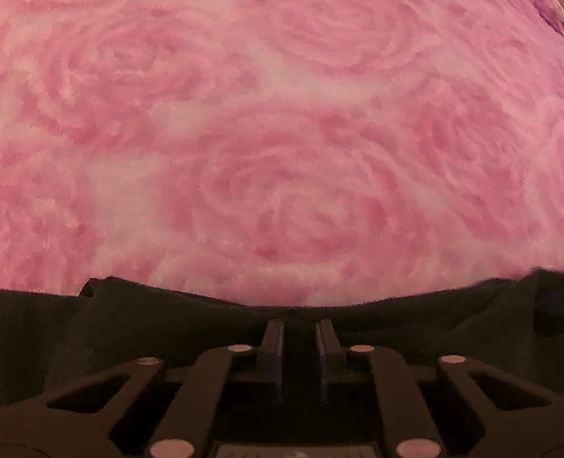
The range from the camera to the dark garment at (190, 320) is 13 centimetres.
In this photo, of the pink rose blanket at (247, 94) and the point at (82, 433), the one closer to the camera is the point at (82, 433).
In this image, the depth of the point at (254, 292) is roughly 16 centimetres.
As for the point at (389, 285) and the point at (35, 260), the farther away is the point at (389, 285).
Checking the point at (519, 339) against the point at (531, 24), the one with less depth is the point at (519, 339).
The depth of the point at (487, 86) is 24 centimetres.
